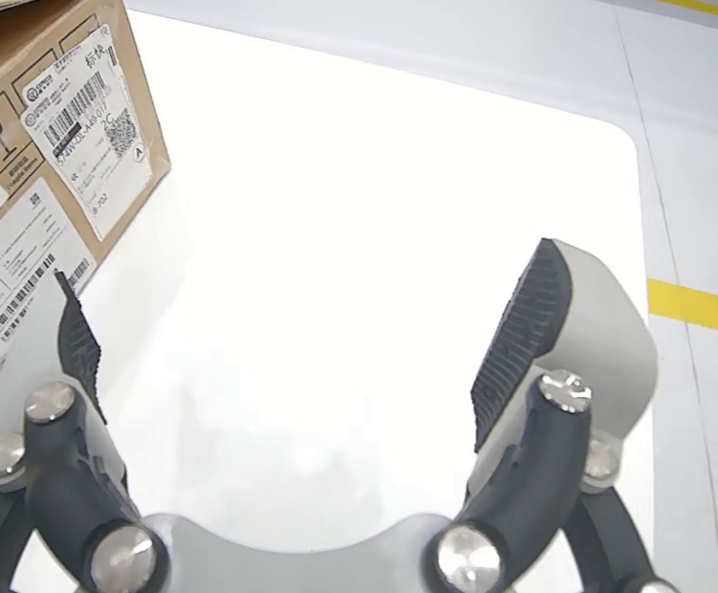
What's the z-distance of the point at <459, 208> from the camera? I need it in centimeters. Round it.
38 cm
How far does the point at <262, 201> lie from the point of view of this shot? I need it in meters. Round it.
0.37 m
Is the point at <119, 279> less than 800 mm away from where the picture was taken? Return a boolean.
True
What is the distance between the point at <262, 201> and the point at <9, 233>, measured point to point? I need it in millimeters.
178 mm
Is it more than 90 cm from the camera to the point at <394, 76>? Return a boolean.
False
